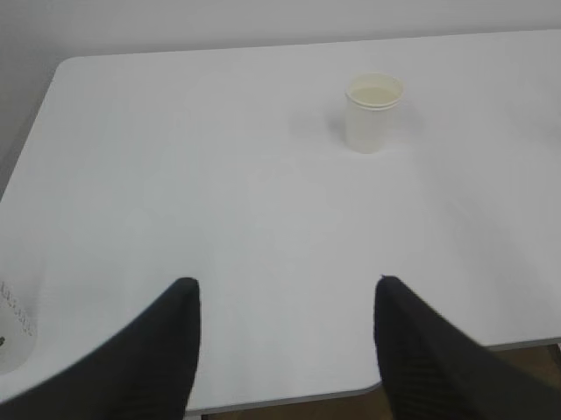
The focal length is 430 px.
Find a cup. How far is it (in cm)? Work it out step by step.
Pixel: (372, 92)
Endpoints: (353, 149), (381, 73)
Apparent size = √((381 - 353)² + (149 - 73)²) = 81 px
Real size ≈ 10.4 cm
Depth = focal length × real size / apparent size = 430 × 10.4 / 81 = 55.2 cm
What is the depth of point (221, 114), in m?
0.646
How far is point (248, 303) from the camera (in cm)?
43.6
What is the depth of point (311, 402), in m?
0.411
